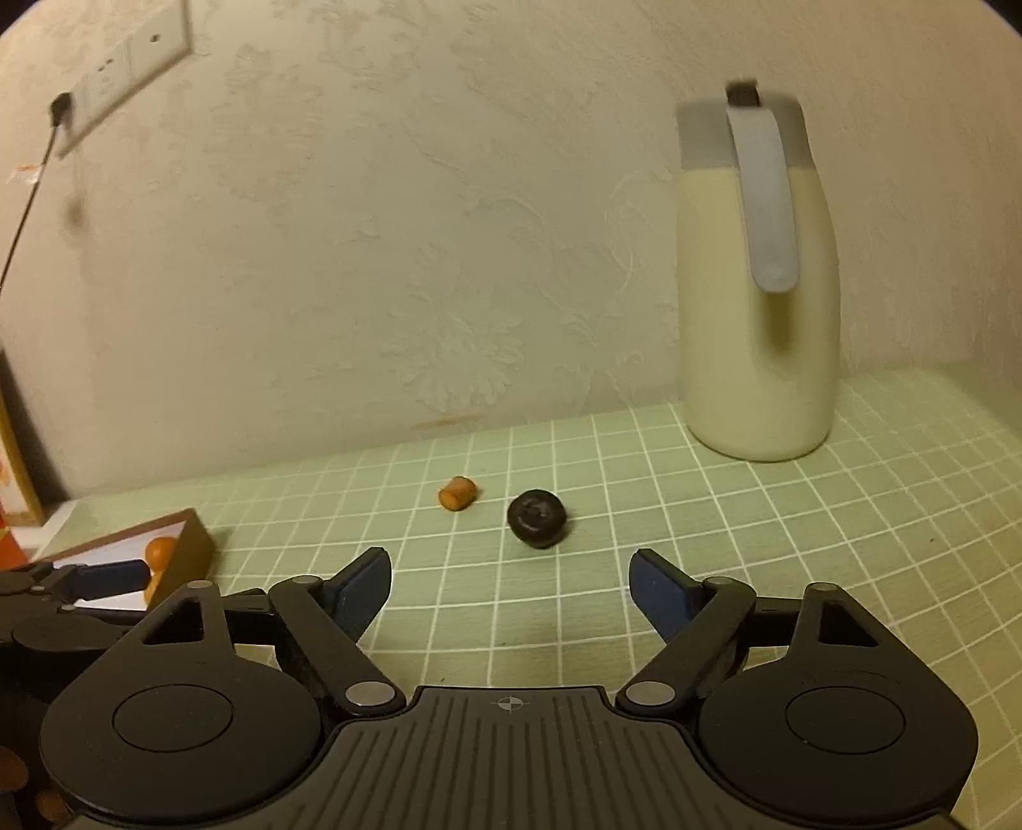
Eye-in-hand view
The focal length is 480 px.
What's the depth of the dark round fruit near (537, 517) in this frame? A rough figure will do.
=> About 31 cm.
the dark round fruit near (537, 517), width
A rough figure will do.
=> About 4 cm.
